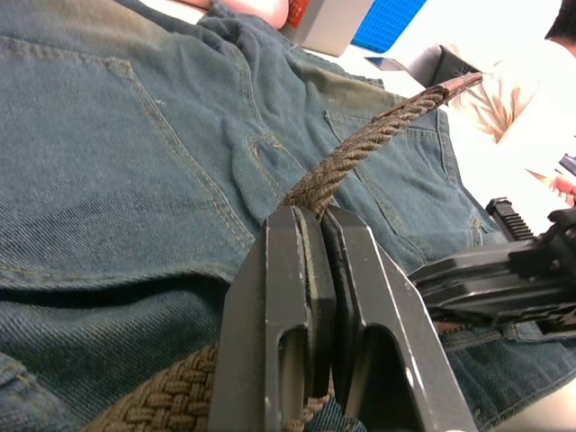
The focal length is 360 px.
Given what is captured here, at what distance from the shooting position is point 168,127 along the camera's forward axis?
236 millimetres

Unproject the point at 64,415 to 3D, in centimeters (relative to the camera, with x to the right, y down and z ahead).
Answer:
(-6.4, 5.8, 10.1)

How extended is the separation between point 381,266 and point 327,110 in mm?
346

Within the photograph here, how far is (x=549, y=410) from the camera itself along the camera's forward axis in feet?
0.70

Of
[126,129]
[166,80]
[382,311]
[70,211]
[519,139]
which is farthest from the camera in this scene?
[519,139]

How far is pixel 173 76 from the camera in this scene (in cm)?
27.9

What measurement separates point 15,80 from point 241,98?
6.61 inches

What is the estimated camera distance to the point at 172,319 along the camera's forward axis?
132mm

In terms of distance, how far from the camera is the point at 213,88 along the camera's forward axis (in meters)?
0.30

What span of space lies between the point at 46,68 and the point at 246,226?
0.15 meters

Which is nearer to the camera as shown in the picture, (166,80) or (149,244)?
(149,244)

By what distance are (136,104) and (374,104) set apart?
0.29 m

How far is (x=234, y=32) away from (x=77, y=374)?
355mm

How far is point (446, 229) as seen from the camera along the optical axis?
317mm

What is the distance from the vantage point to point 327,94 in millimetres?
401

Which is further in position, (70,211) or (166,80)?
(166,80)

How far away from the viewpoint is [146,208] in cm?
17.7

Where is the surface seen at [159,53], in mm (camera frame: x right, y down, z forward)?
(-100, -127, 278)

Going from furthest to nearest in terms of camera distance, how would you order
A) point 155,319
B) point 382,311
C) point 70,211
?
point 70,211 → point 155,319 → point 382,311

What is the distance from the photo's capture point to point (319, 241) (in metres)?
0.07

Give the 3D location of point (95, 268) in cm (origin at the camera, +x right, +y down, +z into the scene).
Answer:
(-7.5, 2.1, 13.8)
